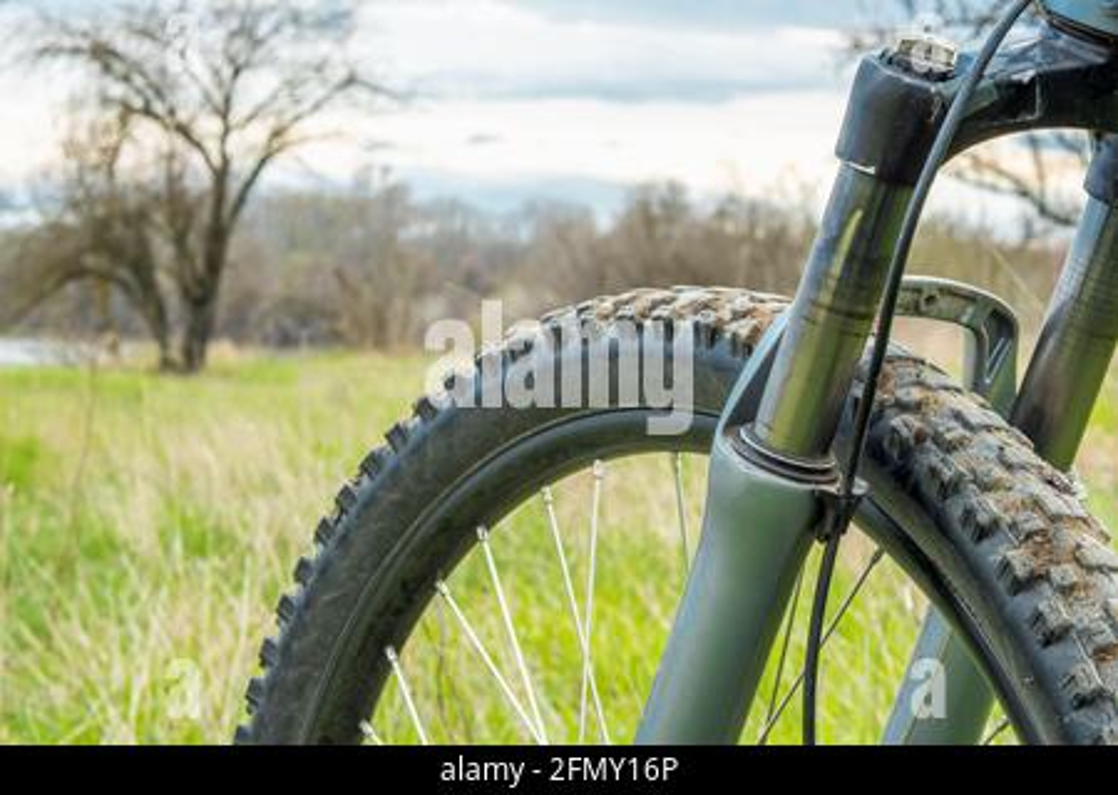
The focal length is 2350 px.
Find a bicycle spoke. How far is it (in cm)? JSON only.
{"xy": [590, 595], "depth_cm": 155.4}
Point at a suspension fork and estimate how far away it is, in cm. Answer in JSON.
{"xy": [791, 426], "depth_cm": 117.0}
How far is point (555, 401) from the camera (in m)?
1.422
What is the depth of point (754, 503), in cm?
117.1
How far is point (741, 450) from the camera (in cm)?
118.6
